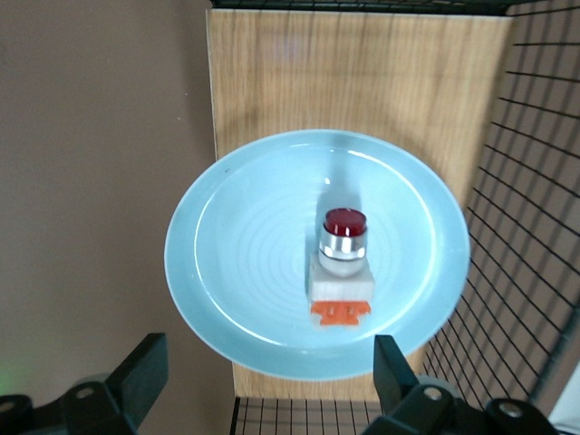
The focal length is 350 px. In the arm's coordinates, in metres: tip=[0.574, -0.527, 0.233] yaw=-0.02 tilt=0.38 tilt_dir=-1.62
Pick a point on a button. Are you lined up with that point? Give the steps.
Button: pixel (343, 263)
Spot straight below the gripper: (278, 259)
Gap right in the picture ~ 0.039 m
Gap up in the picture ~ 0.016 m
Picture right, in the arm's axes = (cos(yaw), sin(yaw)) = (cos(-0.02), sin(-0.02)) = (1.000, -0.020)
Picture up, in the arm's axes = (-sin(yaw), cos(yaw)) = (0.020, 1.000)
Move = gap right * picture right + gap up * picture up = 0.039 * (1.000, -0.020) + 0.016 * (0.020, 1.000) = (0.039, 0.015) m
New position = tip + move = (0.574, -0.527) + (0.039, 0.015) = (0.613, -0.512) m
Length of the move = sqrt(0.039**2 + 0.015**2) = 0.042 m
Lined up (within 0.02 m)? 0.042 >= 0.02, so no
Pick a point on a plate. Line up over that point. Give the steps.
Plate: pixel (246, 263)
Spot straight below the gripper: (278, 259)
Gap right in the picture ~ -0.022 m
Gap up in the picture ~ -0.002 m
Picture right, in the arm's axes = (cos(yaw), sin(yaw)) = (cos(-0.02), sin(-0.02)) = (1.000, -0.020)
Picture up, in the arm's axes = (-sin(yaw), cos(yaw)) = (0.020, 1.000)
Move = gap right * picture right + gap up * picture up = -0.022 * (1.000, -0.020) + (-0.002) * (0.020, 1.000) = (-0.022, -0.002) m
New position = tip + move = (0.574, -0.527) + (-0.022, -0.002) = (0.552, -0.529) m
Length of the move = sqrt((-0.022)**2 + (-0.002)**2) = 0.022 m
Already lined up (within 0.02 m)? 0.022 >= 0.02, so no
